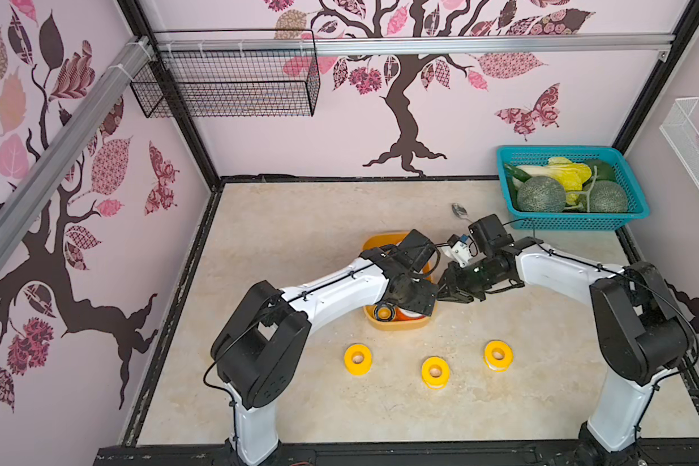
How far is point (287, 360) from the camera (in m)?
0.491
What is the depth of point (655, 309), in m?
0.539
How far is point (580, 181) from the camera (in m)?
1.099
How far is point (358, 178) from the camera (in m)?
1.271
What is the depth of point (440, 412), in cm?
82.4
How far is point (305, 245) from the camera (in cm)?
109.2
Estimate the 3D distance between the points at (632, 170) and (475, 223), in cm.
59.6
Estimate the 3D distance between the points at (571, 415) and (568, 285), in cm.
38.9
